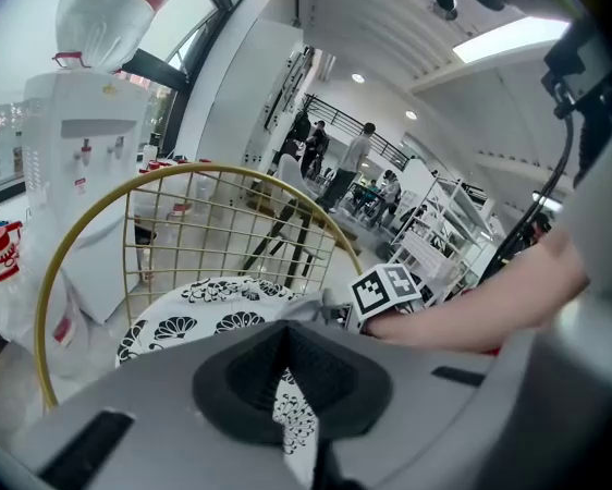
### depth of the surface at column 346, row 224
Give it in centimetres.
292.0 cm

### i need the depth for the surface at column 304, row 314
Give it in centimetres.
36.8 cm

### How far does the camera sit from the surface at column 220, row 127? Give it in centimetres.
106.8 cm

### I'm trying to tell which is farther from the camera, the surface at column 195, row 331 or the surface at column 198, row 117.
The surface at column 198, row 117

### Which lies at a shorter distance from the camera: the surface at column 423, row 217 or the surface at column 239, row 124?
The surface at column 239, row 124

### Q: distance between the surface at column 198, row 117 and the surface at column 423, row 217? Give it in centimetres.
373.9 cm

### How distant is the surface at column 195, row 331 from the surface at column 304, row 314? Give it in centimetres.
23.2 cm

